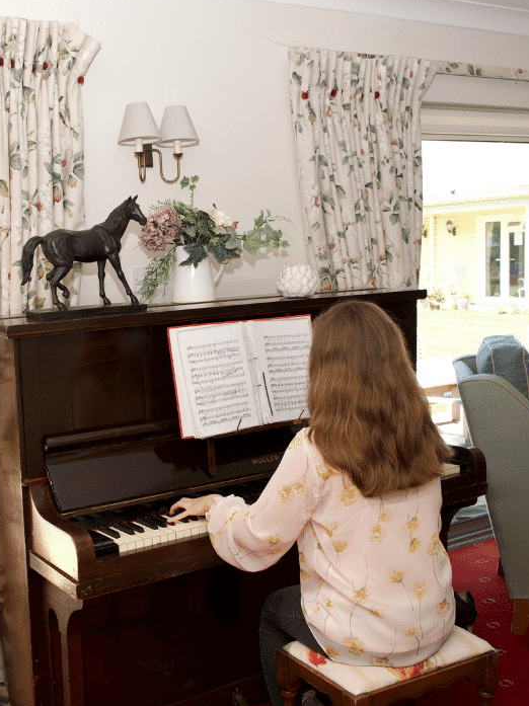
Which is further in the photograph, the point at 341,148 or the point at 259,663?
the point at 341,148

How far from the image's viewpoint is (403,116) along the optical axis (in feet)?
11.3

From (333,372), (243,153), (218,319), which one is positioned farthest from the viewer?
(243,153)

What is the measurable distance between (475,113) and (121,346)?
93.9 inches

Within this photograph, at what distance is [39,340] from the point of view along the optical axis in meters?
2.19

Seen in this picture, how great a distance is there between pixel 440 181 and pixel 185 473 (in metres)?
2.38

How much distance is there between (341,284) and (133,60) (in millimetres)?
1196

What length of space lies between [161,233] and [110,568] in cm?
108

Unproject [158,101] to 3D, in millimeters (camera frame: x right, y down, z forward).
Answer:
(-390, -926, 2931)

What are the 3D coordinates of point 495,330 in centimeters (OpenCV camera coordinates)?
(128, -12, 440)

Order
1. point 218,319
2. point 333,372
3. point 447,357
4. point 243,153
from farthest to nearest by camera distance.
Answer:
point 447,357
point 243,153
point 218,319
point 333,372

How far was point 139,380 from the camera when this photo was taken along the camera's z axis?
2399 mm

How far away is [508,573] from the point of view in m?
2.96

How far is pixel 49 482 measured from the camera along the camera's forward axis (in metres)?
2.16

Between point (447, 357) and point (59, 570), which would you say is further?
point (447, 357)

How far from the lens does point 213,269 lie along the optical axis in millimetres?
3116

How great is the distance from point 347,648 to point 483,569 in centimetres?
193

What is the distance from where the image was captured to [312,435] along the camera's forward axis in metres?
1.80

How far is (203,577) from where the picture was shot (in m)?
2.49

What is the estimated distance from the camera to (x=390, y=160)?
3437 millimetres

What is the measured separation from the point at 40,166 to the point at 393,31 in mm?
1766

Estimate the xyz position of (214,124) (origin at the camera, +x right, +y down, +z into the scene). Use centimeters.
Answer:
(-19, -88, 306)
